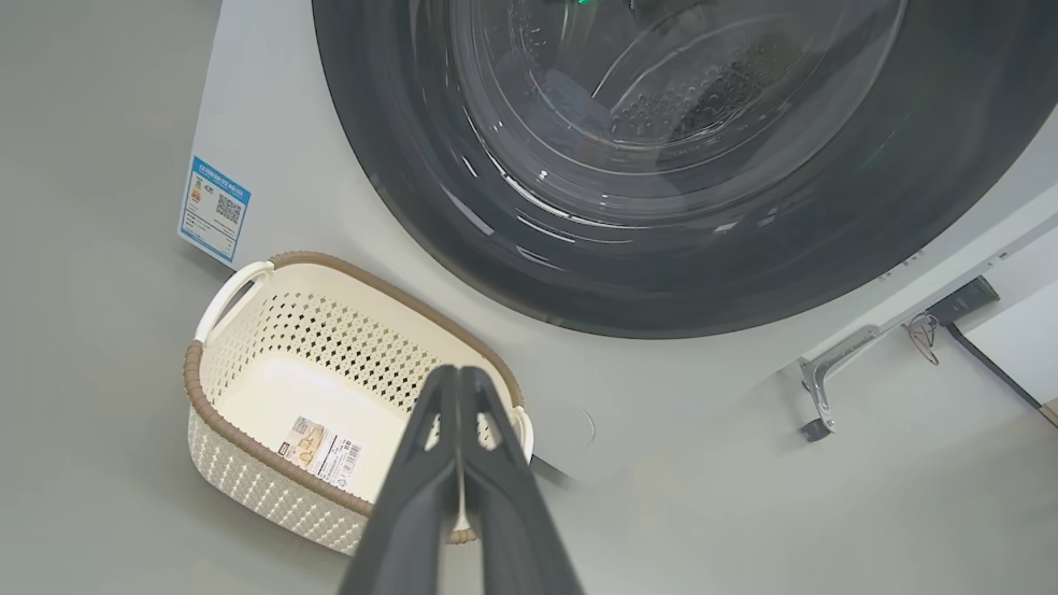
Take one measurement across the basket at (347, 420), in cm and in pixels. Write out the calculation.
Real size ≈ 22.7 cm
Opposite edges: (289, 529), (414, 299)
Size in the image = sqrt((414 - 289)^2 + (529 - 299)^2) = 262 px
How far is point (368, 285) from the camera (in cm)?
51.8
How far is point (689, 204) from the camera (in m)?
0.423
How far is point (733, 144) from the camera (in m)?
0.392
